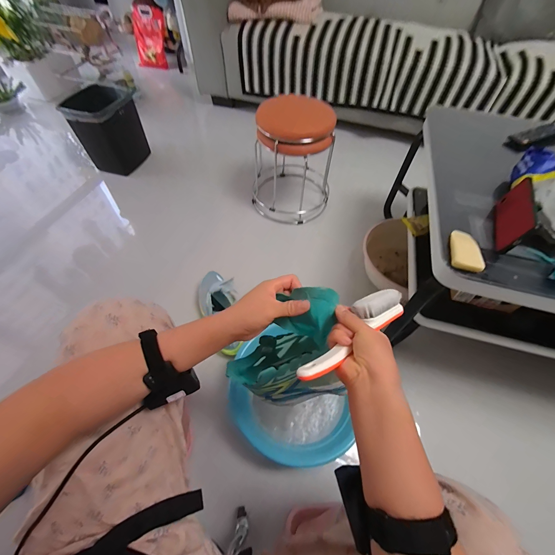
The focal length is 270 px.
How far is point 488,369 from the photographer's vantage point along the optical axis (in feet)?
3.389

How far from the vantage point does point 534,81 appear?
114.7cm

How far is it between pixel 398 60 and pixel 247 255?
1.129 metres

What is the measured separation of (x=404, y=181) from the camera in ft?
3.418

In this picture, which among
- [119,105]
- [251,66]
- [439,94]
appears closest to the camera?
[119,105]

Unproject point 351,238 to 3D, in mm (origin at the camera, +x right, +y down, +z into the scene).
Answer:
(320, -169, 1163)

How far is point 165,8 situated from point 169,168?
3.884 ft

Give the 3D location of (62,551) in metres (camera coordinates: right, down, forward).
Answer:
(-0.260, 0.332, 0.325)

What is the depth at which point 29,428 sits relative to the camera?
26.1 cm

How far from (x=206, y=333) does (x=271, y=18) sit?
5.415 feet

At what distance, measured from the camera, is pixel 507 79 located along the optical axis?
1155 mm

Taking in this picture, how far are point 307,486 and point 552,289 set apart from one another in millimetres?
642

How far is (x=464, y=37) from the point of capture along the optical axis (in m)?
1.275

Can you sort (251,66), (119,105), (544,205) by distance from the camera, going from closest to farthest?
1. (544,205)
2. (119,105)
3. (251,66)

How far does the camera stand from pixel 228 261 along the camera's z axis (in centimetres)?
118.0

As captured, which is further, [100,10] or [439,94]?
[100,10]

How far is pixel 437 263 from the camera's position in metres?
0.514

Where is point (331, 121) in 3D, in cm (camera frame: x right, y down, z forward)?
(18.4, -53.2, 91.3)

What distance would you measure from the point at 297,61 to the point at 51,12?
1.230m

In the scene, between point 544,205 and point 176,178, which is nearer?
point 544,205

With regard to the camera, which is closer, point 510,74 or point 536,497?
point 536,497

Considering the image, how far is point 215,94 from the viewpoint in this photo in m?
1.590

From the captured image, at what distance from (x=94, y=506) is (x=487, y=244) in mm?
752
